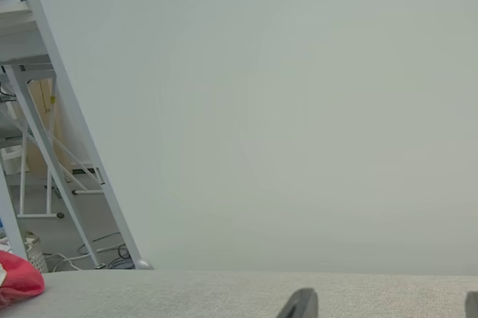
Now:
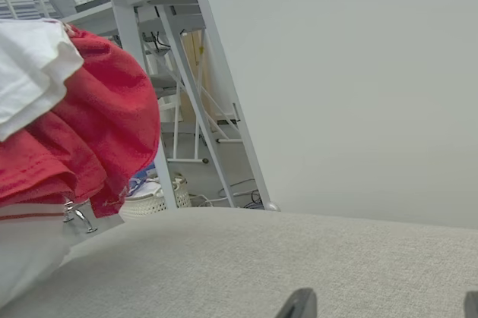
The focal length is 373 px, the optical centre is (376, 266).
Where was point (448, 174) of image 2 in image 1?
[306, 227]
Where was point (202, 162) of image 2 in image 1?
[56, 216]
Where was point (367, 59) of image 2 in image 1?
[227, 135]
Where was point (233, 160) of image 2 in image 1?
[95, 213]
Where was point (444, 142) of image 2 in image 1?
[299, 201]
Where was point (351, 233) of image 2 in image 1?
[218, 284]
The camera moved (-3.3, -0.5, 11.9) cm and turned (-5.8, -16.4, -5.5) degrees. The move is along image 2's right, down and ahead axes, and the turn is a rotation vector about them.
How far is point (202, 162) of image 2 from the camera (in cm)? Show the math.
In image 1: (56, 216)
Lens distortion: too large to triangulate
Depth by eye ≈ 223.3 cm
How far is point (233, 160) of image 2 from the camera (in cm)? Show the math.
In image 1: (95, 213)
Lens distortion: too large to triangulate
Depth by eye ≈ 216.0 cm
